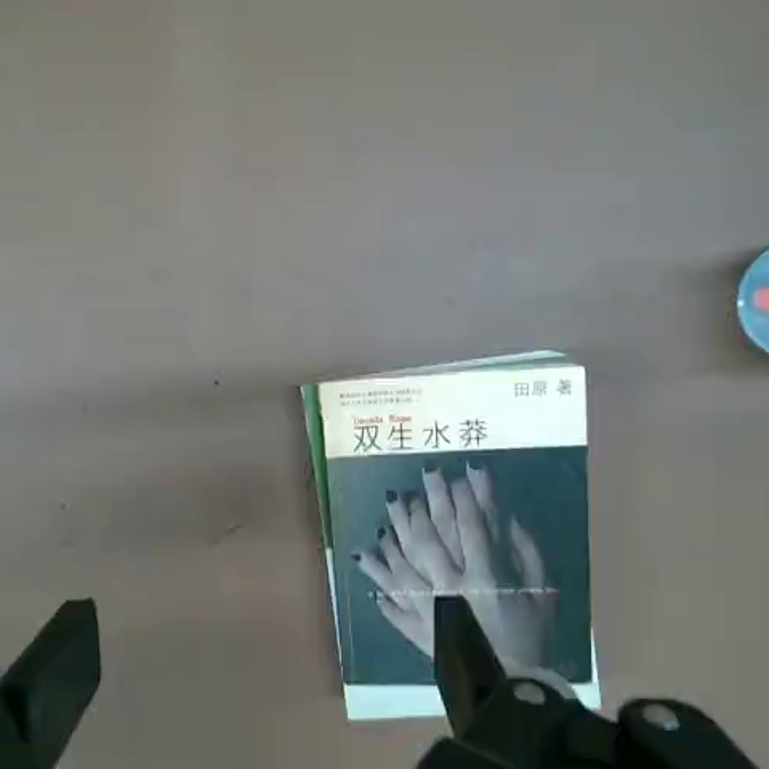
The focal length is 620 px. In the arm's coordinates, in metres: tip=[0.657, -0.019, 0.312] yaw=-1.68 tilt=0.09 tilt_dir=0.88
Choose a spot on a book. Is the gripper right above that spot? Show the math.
Book: pixel (450, 465)
Spot straight below the gripper: (323, 445)
Offset right in the image ~ 0.083 m
Offset up in the image ~ -0.012 m
Image right, in the arm's axes = (cos(yaw), sin(yaw)) = (cos(-1.68), sin(-1.68)) = (-0.109, -0.994)
Image up, in the arm's axes = (-sin(yaw), cos(yaw)) = (0.994, -0.109)
Move = offset right * image right + offset up * image up = 0.083 * (-0.109, -0.994) + (-0.012) * (0.994, -0.109) = (-0.021, -0.081) m
Target = tip + move = (0.657, -0.019) + (-0.021, -0.081) = (0.636, -0.100) m
Length of the move = sqrt((-0.021)**2 + (-0.081)**2) = 0.084 m
Lined up (within 0.02 m)? 0.084 >= 0.02, so no
